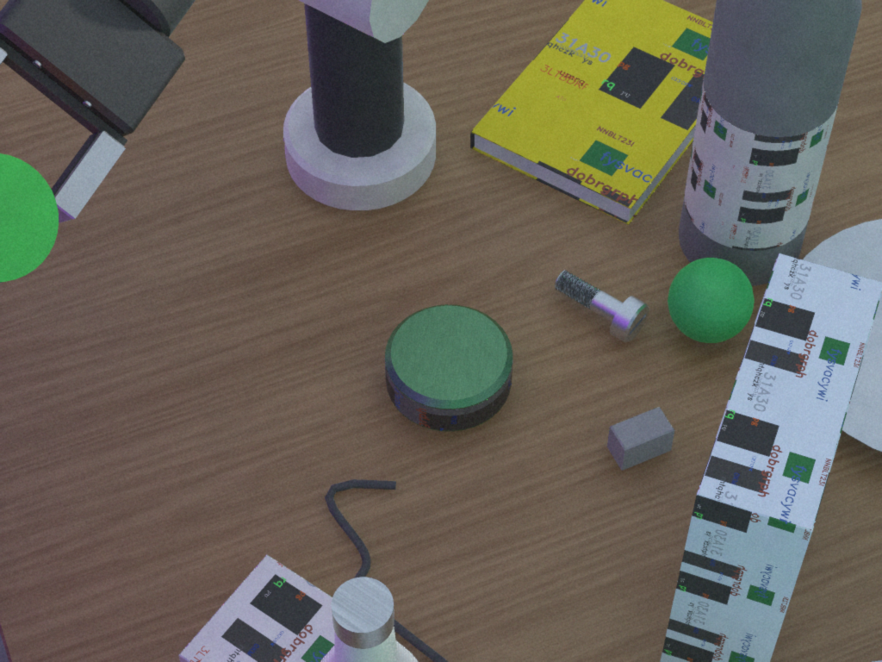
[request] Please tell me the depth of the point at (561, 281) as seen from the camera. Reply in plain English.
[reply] Around 126.1 centimetres.
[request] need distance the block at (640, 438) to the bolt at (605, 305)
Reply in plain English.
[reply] Roughly 11.2 centimetres.
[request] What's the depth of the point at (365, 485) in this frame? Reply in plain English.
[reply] About 118.2 centimetres from the camera.
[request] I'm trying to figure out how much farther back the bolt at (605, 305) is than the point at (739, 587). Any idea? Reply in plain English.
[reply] The bolt at (605, 305) sits 25.1 centimetres further back.
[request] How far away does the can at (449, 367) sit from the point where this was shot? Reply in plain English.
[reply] Its depth is about 120.0 centimetres.
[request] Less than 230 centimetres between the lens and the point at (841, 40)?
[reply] yes
